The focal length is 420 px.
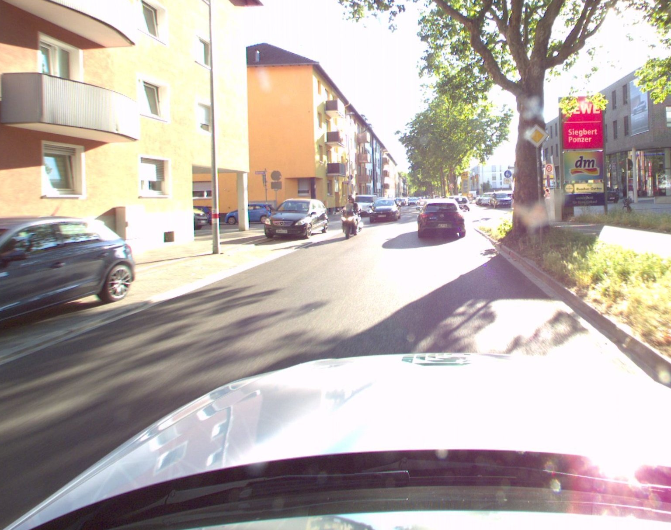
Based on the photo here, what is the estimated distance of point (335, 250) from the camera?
13154 millimetres

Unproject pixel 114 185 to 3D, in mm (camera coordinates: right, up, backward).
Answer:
(-6282, 2440, -14068)

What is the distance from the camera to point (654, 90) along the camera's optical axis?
15269 millimetres

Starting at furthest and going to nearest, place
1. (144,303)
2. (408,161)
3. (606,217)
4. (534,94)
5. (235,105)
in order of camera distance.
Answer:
(408,161) > (235,105) > (606,217) > (534,94) > (144,303)

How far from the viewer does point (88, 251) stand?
7.41 meters

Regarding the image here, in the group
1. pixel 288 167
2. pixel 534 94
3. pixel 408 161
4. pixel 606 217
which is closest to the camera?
pixel 534 94

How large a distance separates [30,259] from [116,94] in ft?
24.0

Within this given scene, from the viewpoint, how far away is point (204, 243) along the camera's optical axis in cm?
1719

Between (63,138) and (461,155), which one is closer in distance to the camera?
(63,138)

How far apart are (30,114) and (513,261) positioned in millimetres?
11157

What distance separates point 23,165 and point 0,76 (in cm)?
195

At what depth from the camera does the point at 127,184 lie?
47.8 ft

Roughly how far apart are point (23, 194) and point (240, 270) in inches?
206

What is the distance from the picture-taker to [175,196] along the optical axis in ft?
55.7

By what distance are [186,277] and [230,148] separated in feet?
39.5

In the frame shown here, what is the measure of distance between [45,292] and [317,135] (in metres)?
30.6

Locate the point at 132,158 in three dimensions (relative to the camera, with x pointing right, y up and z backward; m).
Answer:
(-6.13, 3.39, -14.69)

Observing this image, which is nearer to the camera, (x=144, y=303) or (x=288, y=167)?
(x=144, y=303)

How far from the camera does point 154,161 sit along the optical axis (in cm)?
1606

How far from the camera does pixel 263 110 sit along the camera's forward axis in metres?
35.0

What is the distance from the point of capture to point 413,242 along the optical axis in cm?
1419

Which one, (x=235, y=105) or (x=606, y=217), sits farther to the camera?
(x=235, y=105)

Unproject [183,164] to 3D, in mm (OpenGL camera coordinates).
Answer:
(-5503, 3840, -17306)
